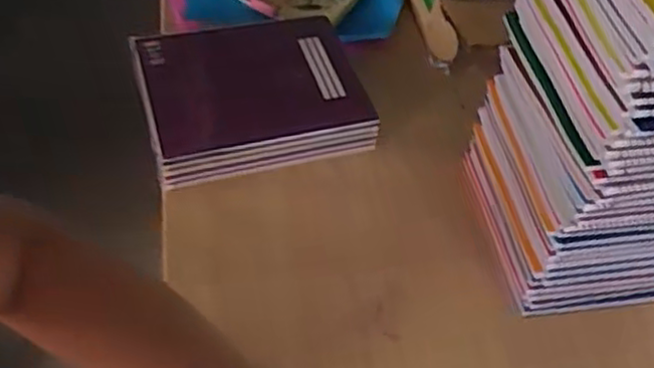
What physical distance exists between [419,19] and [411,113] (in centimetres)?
17.7

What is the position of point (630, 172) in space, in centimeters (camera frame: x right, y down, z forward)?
(25.0, -1.0, 60.4)

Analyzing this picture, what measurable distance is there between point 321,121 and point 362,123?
0.05m

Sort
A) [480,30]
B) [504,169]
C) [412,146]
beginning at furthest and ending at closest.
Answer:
[480,30] → [412,146] → [504,169]

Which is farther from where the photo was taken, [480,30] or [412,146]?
[480,30]

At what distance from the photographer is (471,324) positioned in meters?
0.75

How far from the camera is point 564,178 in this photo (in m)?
0.68

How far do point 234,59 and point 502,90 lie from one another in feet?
1.13

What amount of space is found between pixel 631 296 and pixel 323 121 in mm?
394

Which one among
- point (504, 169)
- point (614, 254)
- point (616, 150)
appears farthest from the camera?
point (504, 169)

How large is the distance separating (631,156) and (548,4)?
0.18m

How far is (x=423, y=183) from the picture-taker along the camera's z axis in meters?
0.87

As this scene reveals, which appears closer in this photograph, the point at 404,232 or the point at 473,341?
the point at 473,341

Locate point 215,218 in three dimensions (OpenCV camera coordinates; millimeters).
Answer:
(-127, 40, 830)

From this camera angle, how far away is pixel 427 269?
80.0 cm

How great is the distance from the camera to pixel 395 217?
848 mm

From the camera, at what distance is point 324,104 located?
34.87 inches

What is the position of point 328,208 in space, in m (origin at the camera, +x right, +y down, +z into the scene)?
(0.001, 0.029, 0.859)

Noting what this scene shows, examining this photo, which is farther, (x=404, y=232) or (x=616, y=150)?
(x=404, y=232)

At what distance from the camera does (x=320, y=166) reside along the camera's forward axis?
0.89m

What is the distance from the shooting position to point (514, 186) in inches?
30.40

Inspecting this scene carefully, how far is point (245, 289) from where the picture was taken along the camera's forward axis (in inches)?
31.14
